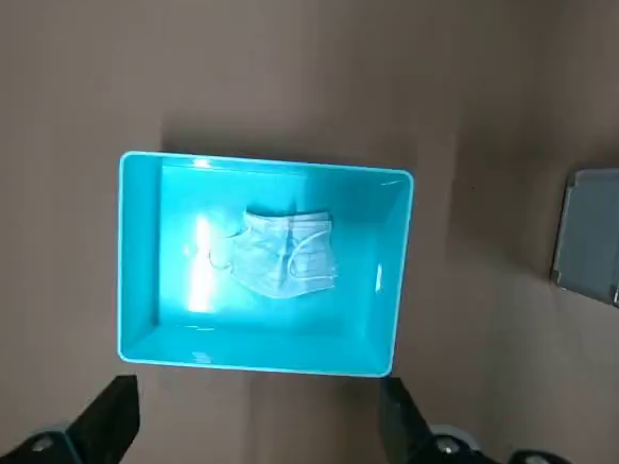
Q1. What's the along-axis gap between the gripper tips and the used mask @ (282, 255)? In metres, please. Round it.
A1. 0.40 metres

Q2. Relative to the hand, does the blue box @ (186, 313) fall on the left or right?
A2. Left

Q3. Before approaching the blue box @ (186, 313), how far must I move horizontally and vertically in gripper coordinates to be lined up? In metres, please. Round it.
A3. 0.13 metres to the left and 0.09 metres down

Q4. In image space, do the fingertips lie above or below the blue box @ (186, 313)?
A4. Below

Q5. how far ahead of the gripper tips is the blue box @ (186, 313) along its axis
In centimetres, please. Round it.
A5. 41 centimetres

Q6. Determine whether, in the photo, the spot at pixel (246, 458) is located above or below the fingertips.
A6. Below

